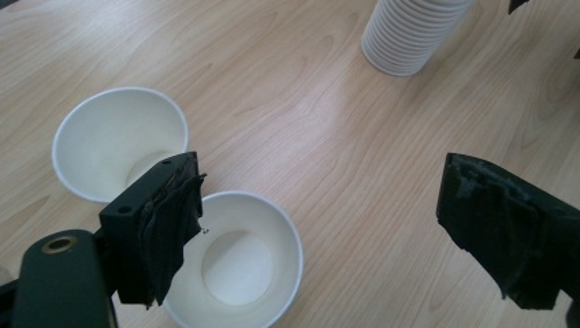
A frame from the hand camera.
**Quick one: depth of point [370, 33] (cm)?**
Its depth is about 29.5 centimetres.

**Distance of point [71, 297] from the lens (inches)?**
Looks like 2.0 inches.

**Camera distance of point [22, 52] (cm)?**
About 27.4 centimetres.

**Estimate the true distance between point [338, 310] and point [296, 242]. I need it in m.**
About 0.098 metres apart.

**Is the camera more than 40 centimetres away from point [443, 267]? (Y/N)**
N

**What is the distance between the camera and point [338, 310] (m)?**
0.219 metres or so.

